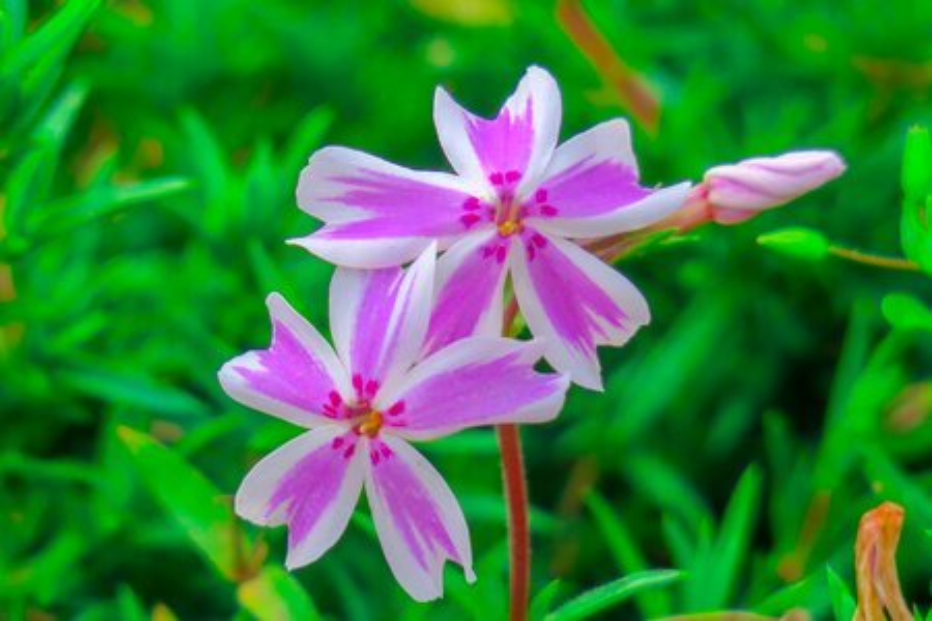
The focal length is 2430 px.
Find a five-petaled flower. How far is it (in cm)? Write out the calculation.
Pixel: (500, 224)
Edges: (301, 179), (657, 220)
Size in pixels = sqrt((657 - 301)^2 + (220 - 179)^2) = 358 px
Actual size ≈ 1.8 cm
Distance from the camera = focal length * actual size / size in pixels = 2430 * 1.8 / 358 = 12.2 cm
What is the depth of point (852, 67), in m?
0.19
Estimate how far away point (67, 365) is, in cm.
16.6
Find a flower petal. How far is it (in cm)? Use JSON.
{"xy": [475, 390], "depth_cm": 11.8}
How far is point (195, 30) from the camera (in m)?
0.20
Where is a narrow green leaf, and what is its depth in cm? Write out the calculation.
Pixel: (104, 203)
Edges: (36, 224), (189, 181)
Size in pixels = sqrt((189 - 36)^2 + (224 - 181)^2) = 159 px
Actual size ≈ 1.0 cm
Distance from the camera = focal length * actual size / size in pixels = 2430 * 1.0 / 159 = 15.3 cm
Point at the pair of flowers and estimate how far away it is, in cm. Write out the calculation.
Pixel: (450, 315)
Edges: (257, 520), (624, 123)
Size in pixels = sqrt((624 - 257)^2 + (520 - 123)^2) = 541 px
Actual size ≈ 2.7 cm
Distance from the camera = focal length * actual size / size in pixels = 2430 * 2.7 / 541 = 12.1 cm
